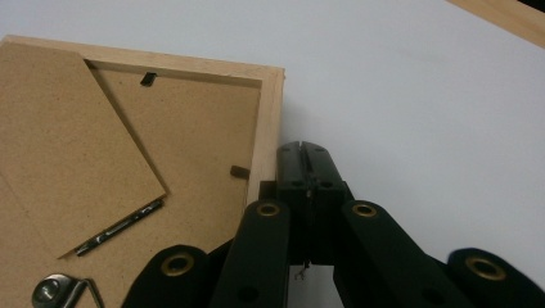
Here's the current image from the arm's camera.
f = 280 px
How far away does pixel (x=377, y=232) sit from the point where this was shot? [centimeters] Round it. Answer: ~6 centimeters
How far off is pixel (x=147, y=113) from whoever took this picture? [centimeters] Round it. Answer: ~10 centimeters
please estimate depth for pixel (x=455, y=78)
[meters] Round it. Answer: ~0.17 meters
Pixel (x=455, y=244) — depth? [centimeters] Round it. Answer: ~12 centimeters
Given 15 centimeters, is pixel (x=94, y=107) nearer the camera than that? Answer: yes
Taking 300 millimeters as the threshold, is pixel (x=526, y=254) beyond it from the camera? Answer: no
